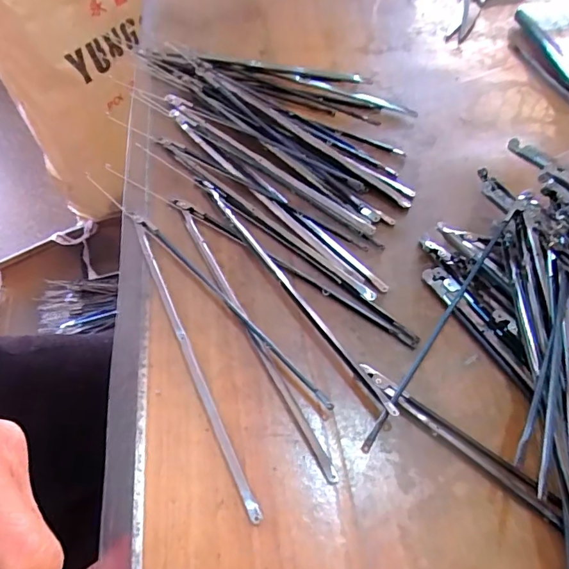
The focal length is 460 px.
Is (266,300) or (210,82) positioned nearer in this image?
(266,300)

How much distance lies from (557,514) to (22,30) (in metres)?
0.82

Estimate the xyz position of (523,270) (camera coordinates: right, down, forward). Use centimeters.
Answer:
(13.0, -0.8, 25.1)

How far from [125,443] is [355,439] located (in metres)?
0.10

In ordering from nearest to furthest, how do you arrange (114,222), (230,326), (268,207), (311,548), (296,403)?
1. (311,548)
2. (296,403)
3. (230,326)
4. (268,207)
5. (114,222)

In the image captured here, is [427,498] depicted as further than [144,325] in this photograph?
No

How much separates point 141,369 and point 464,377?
0.16m

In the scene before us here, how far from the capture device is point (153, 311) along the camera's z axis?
250 millimetres

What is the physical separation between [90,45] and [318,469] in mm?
773

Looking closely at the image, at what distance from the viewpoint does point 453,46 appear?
0.42 metres

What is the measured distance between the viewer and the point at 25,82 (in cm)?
70.3

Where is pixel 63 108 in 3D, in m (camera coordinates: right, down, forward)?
(-0.344, -0.274, 0.720)

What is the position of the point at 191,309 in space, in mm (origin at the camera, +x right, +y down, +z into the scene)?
(-51, 14, 254)

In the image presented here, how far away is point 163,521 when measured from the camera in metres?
0.19

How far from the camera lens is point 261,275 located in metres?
0.26

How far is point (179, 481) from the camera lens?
20.1 cm

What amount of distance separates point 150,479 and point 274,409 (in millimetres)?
62

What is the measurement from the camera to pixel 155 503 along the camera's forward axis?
19.6cm

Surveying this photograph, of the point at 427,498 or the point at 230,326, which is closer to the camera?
the point at 427,498

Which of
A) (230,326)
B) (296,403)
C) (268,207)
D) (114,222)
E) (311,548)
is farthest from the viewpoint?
(114,222)

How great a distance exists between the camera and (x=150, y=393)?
0.22m

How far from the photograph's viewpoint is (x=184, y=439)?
211 mm

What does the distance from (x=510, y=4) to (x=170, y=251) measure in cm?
45.1
